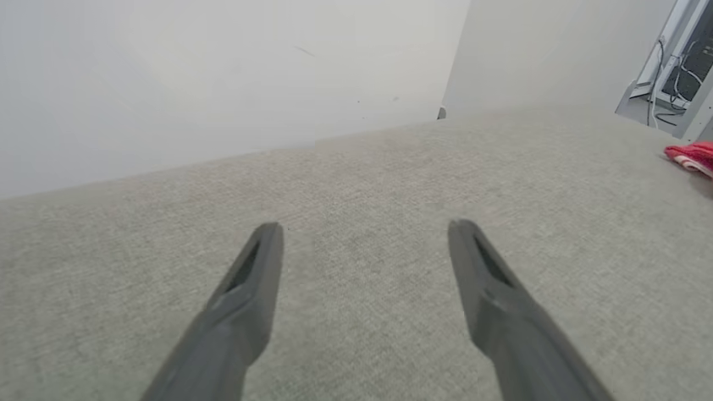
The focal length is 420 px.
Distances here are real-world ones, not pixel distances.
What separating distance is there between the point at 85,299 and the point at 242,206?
0.255 feet

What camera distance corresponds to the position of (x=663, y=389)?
0.15 m

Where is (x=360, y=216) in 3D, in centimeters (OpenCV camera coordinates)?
(0.2, 0.8, 21.5)

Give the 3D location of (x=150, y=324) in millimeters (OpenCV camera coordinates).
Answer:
(-71, 43, 148)

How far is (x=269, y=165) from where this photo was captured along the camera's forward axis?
0.25 m

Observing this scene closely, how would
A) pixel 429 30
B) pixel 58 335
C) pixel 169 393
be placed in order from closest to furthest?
pixel 169 393
pixel 58 335
pixel 429 30

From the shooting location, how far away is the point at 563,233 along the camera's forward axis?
0.23 metres

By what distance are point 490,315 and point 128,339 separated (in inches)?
4.77

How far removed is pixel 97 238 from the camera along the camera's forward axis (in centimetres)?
18.3

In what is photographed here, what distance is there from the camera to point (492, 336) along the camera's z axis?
0.263 feet

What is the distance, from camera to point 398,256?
0.628 ft

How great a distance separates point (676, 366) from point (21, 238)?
0.27 meters

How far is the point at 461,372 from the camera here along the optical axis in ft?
0.48

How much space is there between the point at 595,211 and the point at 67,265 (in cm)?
27.4

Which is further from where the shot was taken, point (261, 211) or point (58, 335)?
point (261, 211)

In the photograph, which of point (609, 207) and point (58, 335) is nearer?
point (58, 335)

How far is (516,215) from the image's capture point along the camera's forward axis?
0.23m

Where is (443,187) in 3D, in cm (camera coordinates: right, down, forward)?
(5.2, -0.8, 25.0)

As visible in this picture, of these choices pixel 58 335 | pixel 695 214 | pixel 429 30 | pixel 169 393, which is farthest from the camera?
pixel 429 30

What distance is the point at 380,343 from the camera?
0.15 m

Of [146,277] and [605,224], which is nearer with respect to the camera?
[146,277]
